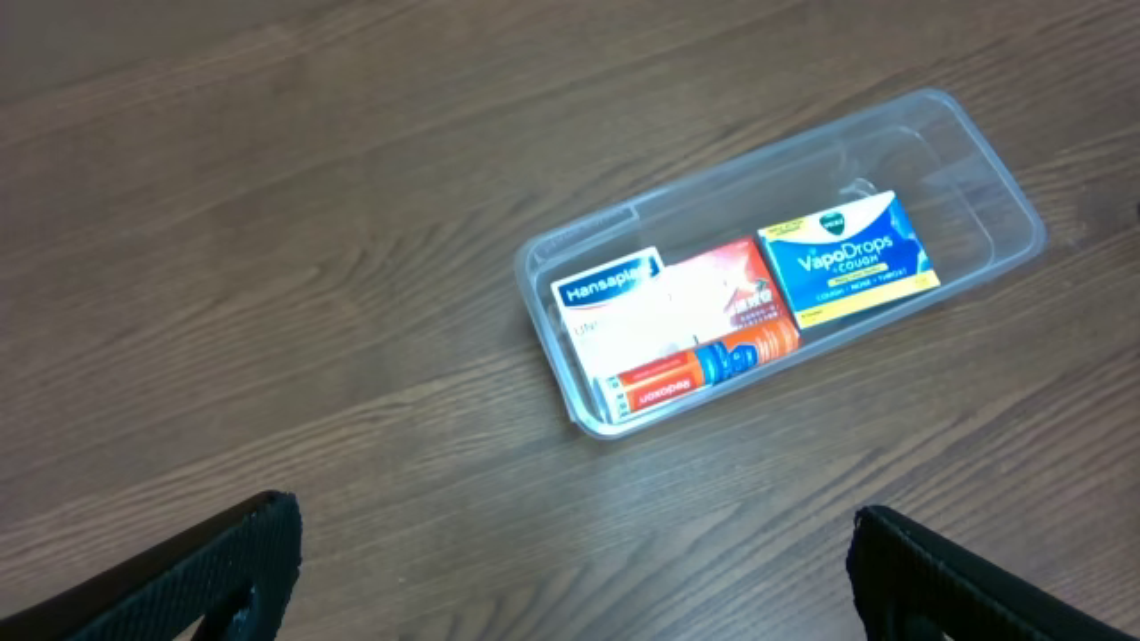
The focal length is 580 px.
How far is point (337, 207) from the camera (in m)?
0.478
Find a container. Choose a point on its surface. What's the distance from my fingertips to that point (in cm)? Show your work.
Where the fingertips would meet: pixel (566, 526), depth ~ 9.5 cm
Container: pixel (909, 148), depth ~ 45.5 cm
Forward = object depth - fingertip depth = 45.5 - 9.5 = 36.0 cm
Right of the fingertips ~ 26.8 cm
Down from the fingertips ~ -17.1 cm
Total distance = sqrt(forward**2 + right**2 + down**2) = sqrt(36.0**2 + 26.8**2 + (-17.1)**2) = 48.0 cm
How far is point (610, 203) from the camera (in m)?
0.478
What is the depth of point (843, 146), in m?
0.416
